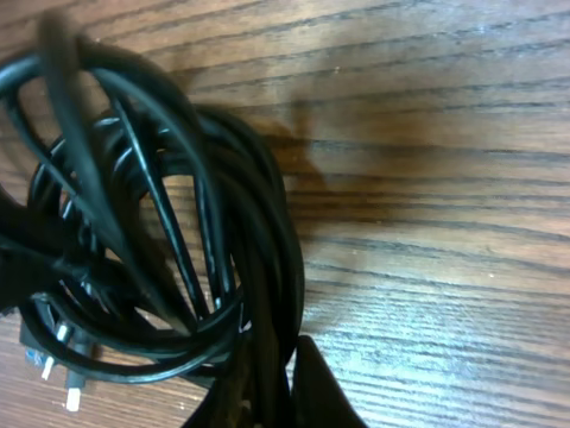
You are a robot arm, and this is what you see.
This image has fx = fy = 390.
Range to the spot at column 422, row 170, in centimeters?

11.2 cm from the camera.

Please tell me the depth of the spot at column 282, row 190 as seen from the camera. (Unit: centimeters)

The camera is 12.0 cm from the spot at column 282, row 190.

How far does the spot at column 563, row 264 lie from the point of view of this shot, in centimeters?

Depth: 10.8 cm.

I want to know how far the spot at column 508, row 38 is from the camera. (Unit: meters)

Somewhere near 0.097 m.

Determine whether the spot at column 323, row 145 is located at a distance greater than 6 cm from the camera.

Yes

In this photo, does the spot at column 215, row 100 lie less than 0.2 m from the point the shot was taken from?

Yes

